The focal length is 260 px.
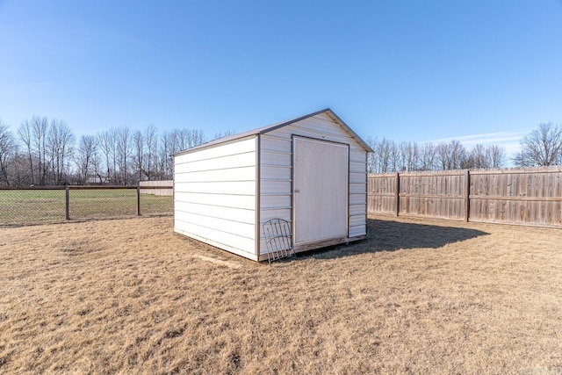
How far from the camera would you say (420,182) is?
32.5 ft

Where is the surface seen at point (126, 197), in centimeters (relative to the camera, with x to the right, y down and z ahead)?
(-1102, 69, 1841)

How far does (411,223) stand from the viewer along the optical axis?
861 centimetres

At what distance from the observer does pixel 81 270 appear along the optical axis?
3.76m

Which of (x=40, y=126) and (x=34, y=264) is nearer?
(x=34, y=264)

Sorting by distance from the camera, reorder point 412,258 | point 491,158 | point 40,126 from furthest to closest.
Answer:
point 40,126, point 491,158, point 412,258

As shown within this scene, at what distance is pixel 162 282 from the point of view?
10.9ft

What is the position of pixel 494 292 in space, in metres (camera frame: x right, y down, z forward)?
(2.55, 1.26, 3.07)

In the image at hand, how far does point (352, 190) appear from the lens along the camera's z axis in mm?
5754

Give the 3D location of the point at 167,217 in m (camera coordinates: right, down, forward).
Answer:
(-4.30, 1.13, 9.74)

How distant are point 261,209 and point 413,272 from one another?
8.14 feet

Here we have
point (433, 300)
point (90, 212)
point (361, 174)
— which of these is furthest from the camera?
point (90, 212)

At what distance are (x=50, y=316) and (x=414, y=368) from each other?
3.12 m

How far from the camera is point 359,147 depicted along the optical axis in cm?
597

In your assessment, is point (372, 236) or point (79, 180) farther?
point (79, 180)

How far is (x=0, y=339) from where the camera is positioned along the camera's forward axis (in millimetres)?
2027

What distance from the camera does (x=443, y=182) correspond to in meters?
9.32

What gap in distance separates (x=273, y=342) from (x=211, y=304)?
3.09 feet

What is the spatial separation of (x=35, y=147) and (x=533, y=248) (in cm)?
4555

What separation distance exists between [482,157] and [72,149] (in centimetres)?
4973

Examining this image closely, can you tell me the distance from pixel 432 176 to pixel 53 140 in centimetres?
4277

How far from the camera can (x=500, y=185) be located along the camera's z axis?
8.05 meters

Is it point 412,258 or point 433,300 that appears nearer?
point 433,300
